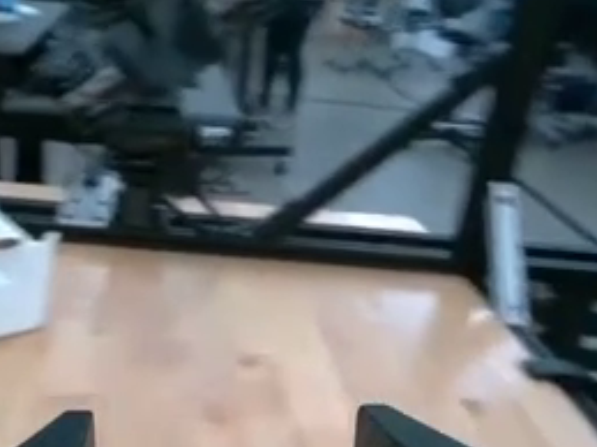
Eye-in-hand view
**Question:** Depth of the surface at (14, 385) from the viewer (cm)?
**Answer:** ~50.3 cm.

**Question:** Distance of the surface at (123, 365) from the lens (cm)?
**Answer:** ~55.7 cm.

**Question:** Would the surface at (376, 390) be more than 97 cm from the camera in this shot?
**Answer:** No.

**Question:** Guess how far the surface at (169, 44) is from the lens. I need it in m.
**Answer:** ~0.491 m.

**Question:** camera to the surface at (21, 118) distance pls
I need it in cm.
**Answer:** ~106.2 cm.

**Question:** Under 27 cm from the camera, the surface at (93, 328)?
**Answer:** No.

